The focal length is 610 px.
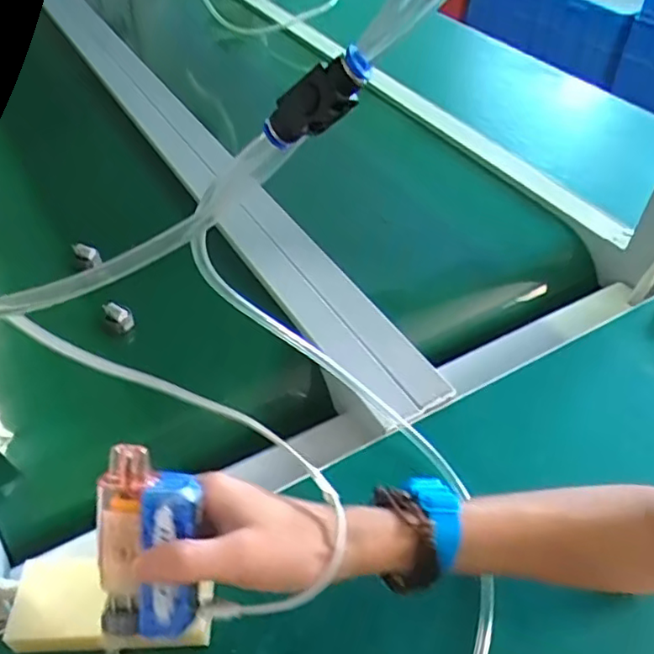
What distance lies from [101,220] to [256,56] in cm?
71.8

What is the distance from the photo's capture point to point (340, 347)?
0.580 meters

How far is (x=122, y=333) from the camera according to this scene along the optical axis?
59.3cm

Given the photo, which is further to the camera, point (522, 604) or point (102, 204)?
point (102, 204)

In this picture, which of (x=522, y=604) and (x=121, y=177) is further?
(x=121, y=177)

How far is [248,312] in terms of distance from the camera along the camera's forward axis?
1.462ft

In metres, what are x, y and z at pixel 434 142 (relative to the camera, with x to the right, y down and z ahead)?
(0.152, -0.262, 0.864)

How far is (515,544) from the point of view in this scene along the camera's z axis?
353 millimetres

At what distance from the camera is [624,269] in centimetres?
70.4

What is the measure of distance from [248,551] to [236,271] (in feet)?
1.420

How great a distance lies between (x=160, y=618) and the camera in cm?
29.7

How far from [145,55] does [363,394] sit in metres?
1.629

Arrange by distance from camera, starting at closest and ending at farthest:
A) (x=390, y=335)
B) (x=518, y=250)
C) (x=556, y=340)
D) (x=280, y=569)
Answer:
(x=280, y=569), (x=390, y=335), (x=556, y=340), (x=518, y=250)

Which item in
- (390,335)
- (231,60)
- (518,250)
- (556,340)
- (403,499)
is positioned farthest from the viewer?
(231,60)

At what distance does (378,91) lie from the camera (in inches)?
37.59

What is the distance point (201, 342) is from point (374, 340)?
0.581ft

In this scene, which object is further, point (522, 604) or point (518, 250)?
point (518, 250)

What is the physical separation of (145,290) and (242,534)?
13.97 inches

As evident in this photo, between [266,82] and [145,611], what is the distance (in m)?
1.224

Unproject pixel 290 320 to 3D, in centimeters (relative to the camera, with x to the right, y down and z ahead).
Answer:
(-3.7, -0.6, 61.4)

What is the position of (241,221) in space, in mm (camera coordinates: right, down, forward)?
(-100, -123, 712)

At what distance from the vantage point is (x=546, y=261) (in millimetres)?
737

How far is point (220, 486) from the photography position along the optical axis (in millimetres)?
317
